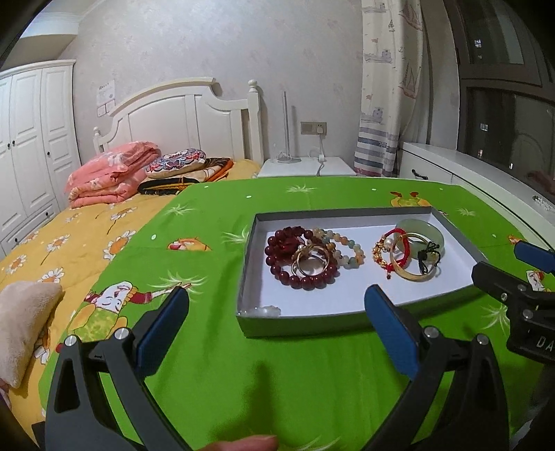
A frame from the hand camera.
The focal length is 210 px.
Prompt: How far is the point at (152,89) from me, looking through this camera in metres?
Response: Approximately 1.103 m.

Prompt: If I'm looking through this camera, how far away is the point at (381,191) in metres?
Response: Approximately 0.419 m.

Prompt: Judging from the image, how far is the point at (255,176) from the point at (381,191) in metres?
Response: Approximately 0.822 m.

Prompt: Let me know the depth of the point at (203,243). Give it in metres.
Response: Approximately 0.293 m.

Prompt: What depth does the camera see the point at (263,239) at in metres?
Response: Approximately 0.283 m.

Prompt: Need to know if the point at (388,341) is further from the camera than the point at (255,176).
Response: No.

Prompt: If you stretched a string from the point at (388,341) straight to the point at (152,89), how long would it be in metres?
Response: Approximately 1.745 m.

Prompt: The point at (382,264) is how far from the point at (203,243) in metres?
Response: Approximately 0.237 m.

